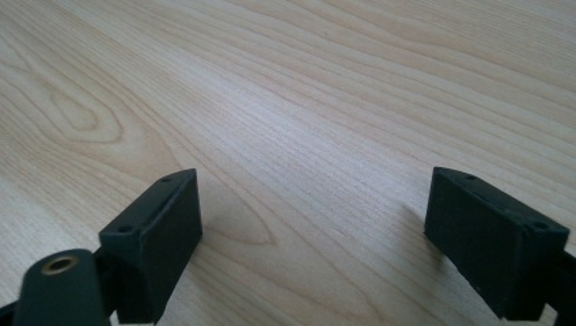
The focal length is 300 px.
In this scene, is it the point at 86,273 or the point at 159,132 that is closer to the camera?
the point at 86,273

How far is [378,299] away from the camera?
0.09 meters

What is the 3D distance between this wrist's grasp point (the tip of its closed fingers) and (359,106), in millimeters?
42

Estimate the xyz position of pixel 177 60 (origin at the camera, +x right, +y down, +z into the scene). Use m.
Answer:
(-0.054, -0.050, 0.144)

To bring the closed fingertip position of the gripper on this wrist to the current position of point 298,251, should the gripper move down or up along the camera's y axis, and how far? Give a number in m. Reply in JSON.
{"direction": "down", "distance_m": 0.023}

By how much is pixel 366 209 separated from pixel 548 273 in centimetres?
5.4

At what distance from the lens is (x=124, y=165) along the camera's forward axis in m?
0.12

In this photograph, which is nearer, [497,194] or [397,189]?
[497,194]

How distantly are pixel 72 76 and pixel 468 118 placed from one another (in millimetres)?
181

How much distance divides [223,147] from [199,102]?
27 millimetres

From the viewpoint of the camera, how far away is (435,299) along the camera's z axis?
92 millimetres

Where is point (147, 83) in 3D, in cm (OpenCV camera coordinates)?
(-6.5, -3.7, 13.6)

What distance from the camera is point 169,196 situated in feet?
0.23

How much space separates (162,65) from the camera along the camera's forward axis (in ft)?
0.47

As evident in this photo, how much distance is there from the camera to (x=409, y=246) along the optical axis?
100 mm

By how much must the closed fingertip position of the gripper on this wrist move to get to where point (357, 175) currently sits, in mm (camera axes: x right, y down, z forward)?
(18, -2, 1)

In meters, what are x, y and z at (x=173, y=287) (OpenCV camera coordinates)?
(-0.027, 0.030, 0.070)

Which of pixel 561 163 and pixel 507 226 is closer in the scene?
pixel 507 226

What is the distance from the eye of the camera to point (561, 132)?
0.12m

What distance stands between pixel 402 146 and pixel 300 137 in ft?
0.14

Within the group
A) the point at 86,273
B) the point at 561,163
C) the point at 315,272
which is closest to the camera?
the point at 86,273

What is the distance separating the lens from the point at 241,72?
14.0 cm

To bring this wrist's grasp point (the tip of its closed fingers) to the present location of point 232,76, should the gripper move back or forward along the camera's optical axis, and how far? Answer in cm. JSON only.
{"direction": "forward", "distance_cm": 2.6}

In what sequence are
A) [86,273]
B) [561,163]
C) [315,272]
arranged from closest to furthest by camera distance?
[86,273] < [315,272] < [561,163]

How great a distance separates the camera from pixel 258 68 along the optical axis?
5.55 inches

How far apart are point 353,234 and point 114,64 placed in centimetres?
13.5

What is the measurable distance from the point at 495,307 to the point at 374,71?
4.20 inches
